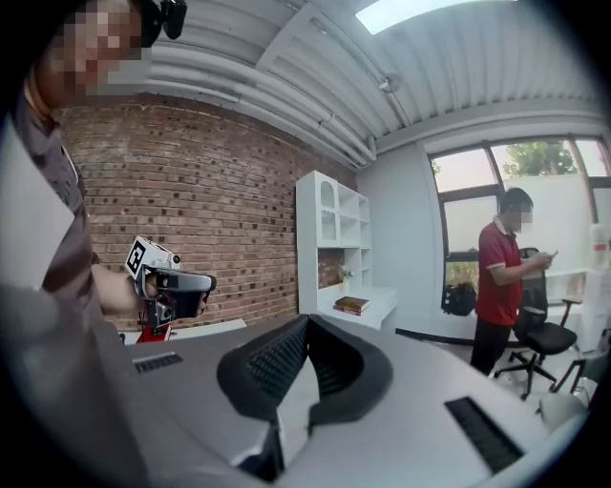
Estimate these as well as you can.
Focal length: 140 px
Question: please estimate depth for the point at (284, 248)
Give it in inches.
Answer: 51.0in

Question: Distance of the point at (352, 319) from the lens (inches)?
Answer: 35.4in

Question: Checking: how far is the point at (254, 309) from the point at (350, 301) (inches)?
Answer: 30.5in

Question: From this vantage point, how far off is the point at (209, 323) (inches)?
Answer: 32.6in

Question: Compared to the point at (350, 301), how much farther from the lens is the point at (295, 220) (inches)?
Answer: 13.2in

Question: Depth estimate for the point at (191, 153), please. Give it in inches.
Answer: 30.8in

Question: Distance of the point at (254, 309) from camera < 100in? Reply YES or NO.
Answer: YES

